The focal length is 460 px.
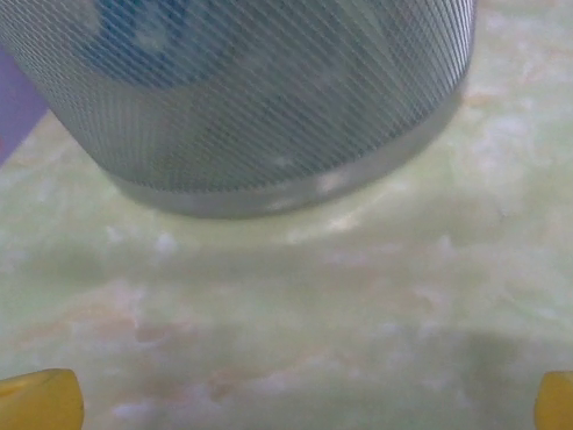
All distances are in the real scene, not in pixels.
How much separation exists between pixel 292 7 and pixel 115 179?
0.389 feet

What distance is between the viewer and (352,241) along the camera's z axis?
0.18 meters

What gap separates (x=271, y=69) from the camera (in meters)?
0.15

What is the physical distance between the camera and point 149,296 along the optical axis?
0.18 m

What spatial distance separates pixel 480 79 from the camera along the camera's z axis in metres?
0.23

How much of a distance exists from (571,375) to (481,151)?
131mm

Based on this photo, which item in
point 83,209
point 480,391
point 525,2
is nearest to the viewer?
point 480,391

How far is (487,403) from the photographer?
127mm

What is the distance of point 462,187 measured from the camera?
0.18m

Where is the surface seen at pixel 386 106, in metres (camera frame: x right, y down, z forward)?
(0.039, -0.042, 0.176)

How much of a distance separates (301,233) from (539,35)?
0.587 ft

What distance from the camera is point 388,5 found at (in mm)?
150

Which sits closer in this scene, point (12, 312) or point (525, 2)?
point (12, 312)

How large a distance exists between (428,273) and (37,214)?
19.3cm

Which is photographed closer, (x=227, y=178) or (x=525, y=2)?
(x=227, y=178)

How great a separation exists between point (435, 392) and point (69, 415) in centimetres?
9.8

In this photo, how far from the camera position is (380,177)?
195 millimetres

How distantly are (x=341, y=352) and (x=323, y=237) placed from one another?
0.05 m

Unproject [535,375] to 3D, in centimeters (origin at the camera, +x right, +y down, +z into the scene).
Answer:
(7.3, 4.7, 12.9)

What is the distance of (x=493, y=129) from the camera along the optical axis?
202mm

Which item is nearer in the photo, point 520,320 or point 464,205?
point 520,320

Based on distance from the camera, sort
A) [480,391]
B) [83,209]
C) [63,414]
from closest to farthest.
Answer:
[63,414] → [480,391] → [83,209]

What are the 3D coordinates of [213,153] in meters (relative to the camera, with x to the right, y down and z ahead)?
(-0.027, -0.023, 0.172)
